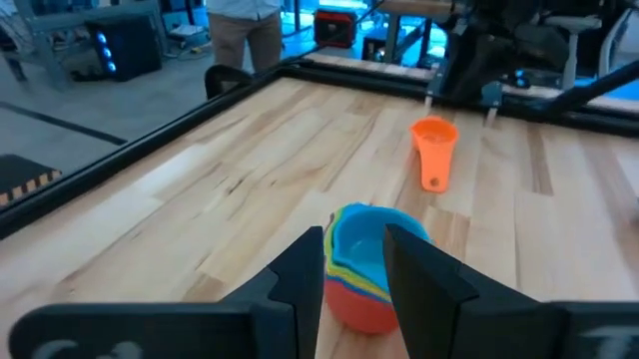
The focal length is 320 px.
Would the hand remain short of the light blue cup at (x=360, y=227) following a 3 inches forward move along its axis?
Answer:
Yes.
